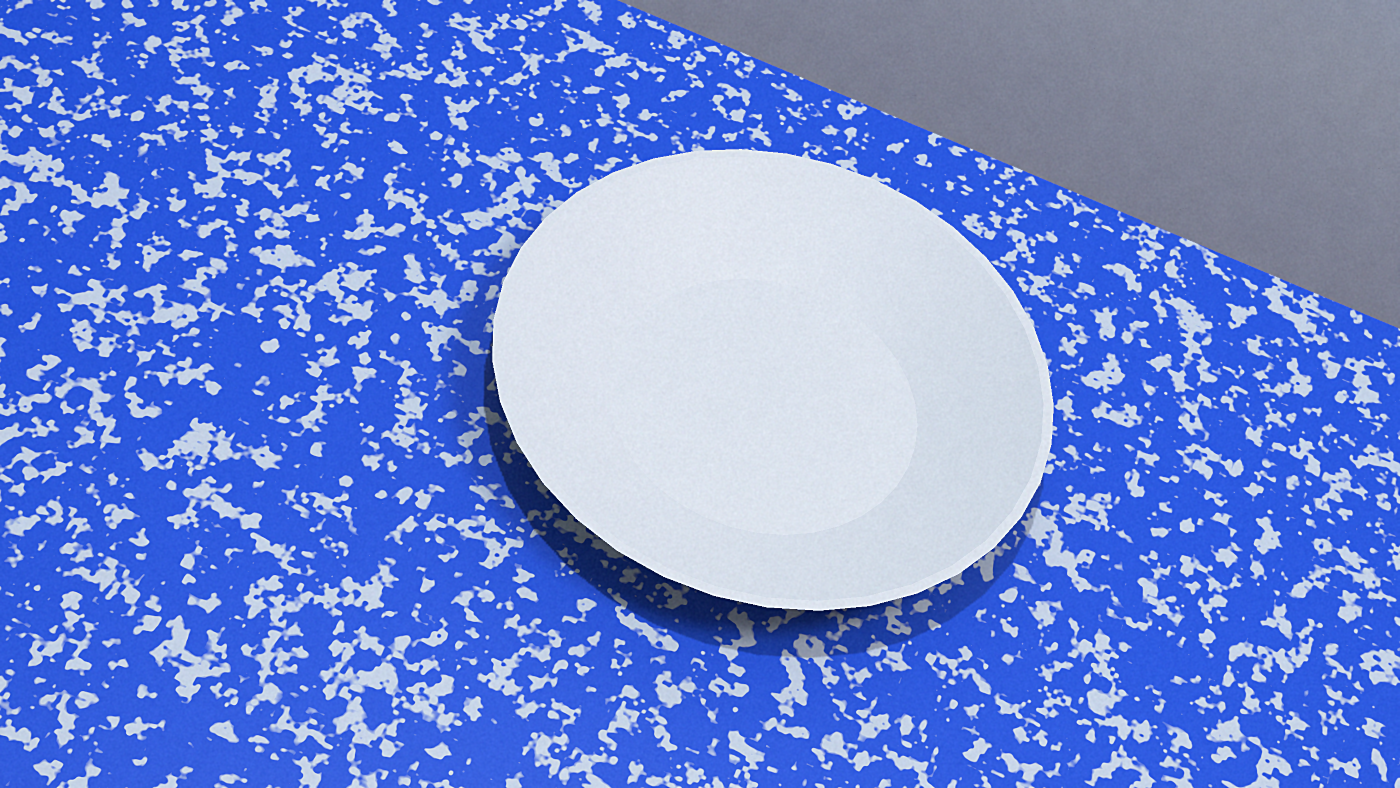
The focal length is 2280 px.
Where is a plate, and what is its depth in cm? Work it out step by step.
Pixel: (772, 379)
Opposite edges: (505, 279), (1040, 480)
Apparent size = √((1040 - 505)² + (480 - 279)²) = 572 px
Physical size ≈ 16.1 cm
Depth = focal length · physical size / apparent size = 2280 · 16.1 / 572 = 64.2 cm
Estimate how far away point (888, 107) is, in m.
0.93
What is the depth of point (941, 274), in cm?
68.4
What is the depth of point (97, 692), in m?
0.57
